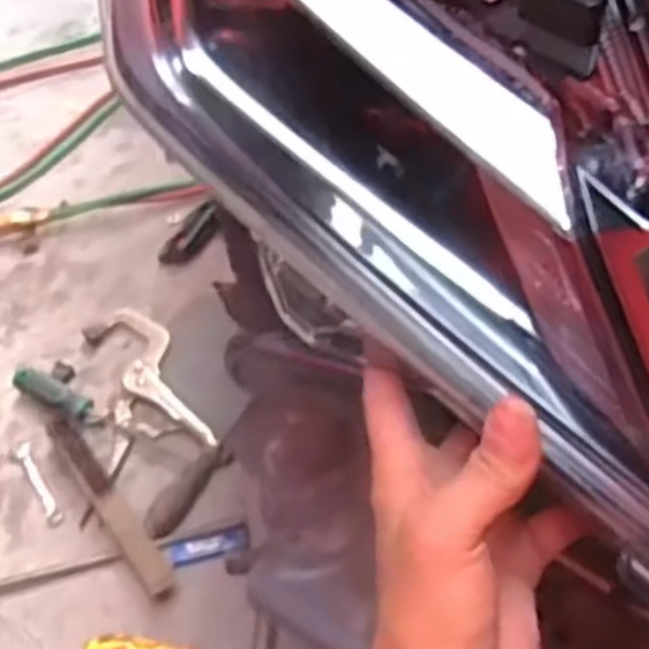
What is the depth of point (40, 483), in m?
1.062
